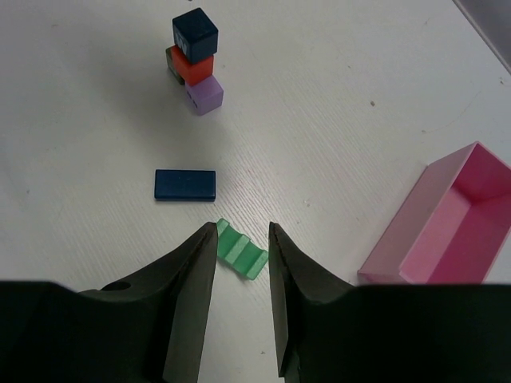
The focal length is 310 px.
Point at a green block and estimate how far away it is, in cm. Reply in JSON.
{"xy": [238, 251], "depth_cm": 29.1}
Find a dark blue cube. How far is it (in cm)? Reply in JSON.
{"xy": [196, 33], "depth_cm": 26.6}
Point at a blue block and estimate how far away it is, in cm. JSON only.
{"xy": [174, 185], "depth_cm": 31.0}
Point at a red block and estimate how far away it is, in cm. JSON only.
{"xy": [194, 73], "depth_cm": 30.2}
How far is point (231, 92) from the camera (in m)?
0.358
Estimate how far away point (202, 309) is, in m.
0.114
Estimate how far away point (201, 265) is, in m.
0.110
